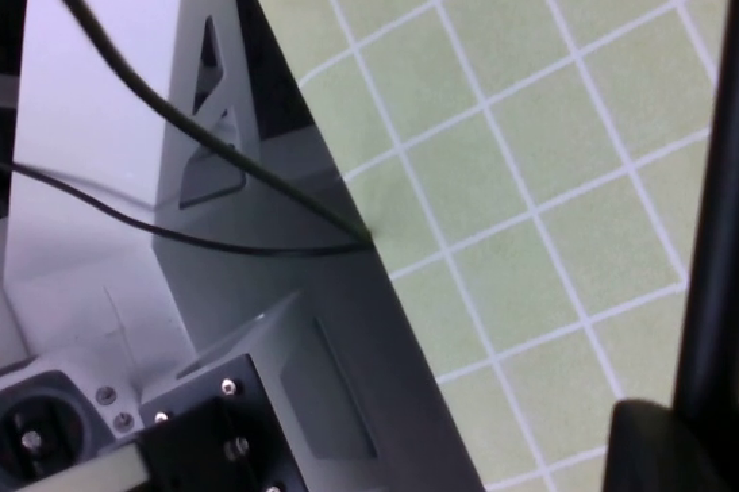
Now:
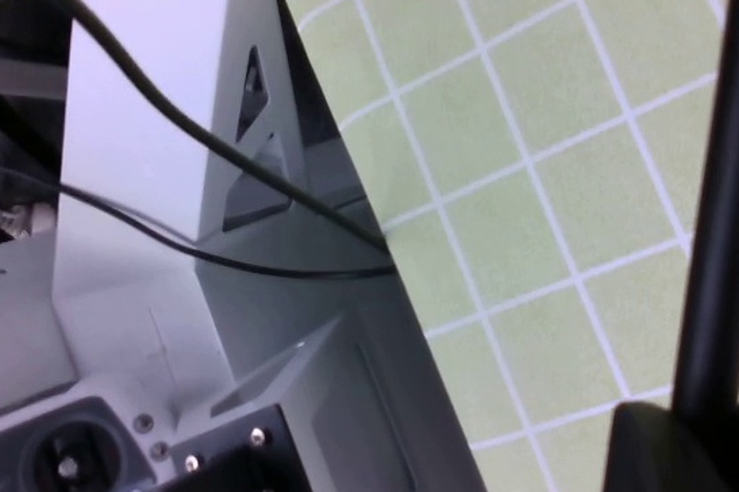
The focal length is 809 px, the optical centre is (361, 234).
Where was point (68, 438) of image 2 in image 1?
[28, 413]
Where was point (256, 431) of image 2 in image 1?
[226, 382]
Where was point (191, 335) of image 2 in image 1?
[149, 312]
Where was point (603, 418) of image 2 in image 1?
[560, 342]
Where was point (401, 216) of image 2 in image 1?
[364, 164]
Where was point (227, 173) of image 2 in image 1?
[184, 147]
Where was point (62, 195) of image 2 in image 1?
[15, 174]
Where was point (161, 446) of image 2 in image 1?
[125, 416]
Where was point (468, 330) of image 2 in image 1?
[431, 269]
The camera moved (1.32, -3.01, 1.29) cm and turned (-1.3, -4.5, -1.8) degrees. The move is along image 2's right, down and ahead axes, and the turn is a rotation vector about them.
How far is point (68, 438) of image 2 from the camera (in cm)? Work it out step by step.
In image 1: (28, 413)
Lens distortion: small
Without the rotation = (28, 413) rotated by (1.3, 4.5, 1.8) degrees = (96, 380)
Shift in y = 380 − 438 = -58 px
Pixels from centre = 380 − 234 = 146 px
Depth = (focal length × move down − pixels from centre × move ahead) / shift = (809 × (-3.01) − 146 × 1.29) / (-58) = (-2435.09 − 188.34) / (-58) = -2623.43 / (-58) = 45.2 cm
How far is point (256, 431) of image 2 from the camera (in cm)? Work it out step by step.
In image 1: (226, 382)
Lens distortion: small
Without the rotation = (226, 382) rotated by (1.3, 4.5, 1.8) degrees = (287, 358)
Shift in y = 358 − 431 = -73 px
Pixels from centre = 358 − 234 = 124 px
Depth = (focal length × move down − pixels from centre × move ahead) / shift = (809 × (-3.01) − 124 × 1.29) / (-73) = (-2435.09 − 159.96) / (-73) = -2595.05 / (-73) = 35.5 cm
